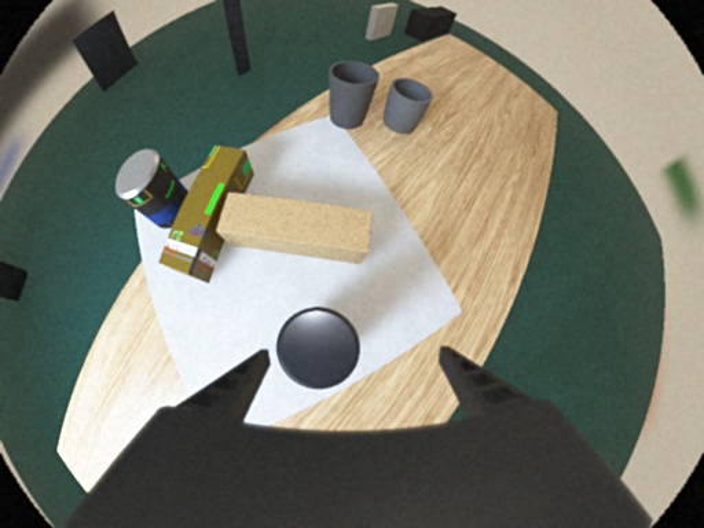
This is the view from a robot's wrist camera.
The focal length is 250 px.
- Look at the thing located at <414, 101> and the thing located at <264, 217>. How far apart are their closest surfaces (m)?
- about 0.200 metres
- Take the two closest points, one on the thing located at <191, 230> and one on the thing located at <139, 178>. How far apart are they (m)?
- about 0.028 metres
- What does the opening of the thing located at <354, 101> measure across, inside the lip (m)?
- about 0.069 metres
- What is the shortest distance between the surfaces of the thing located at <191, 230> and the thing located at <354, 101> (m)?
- about 0.159 metres
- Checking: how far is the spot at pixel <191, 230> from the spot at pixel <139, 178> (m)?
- about 0.098 metres
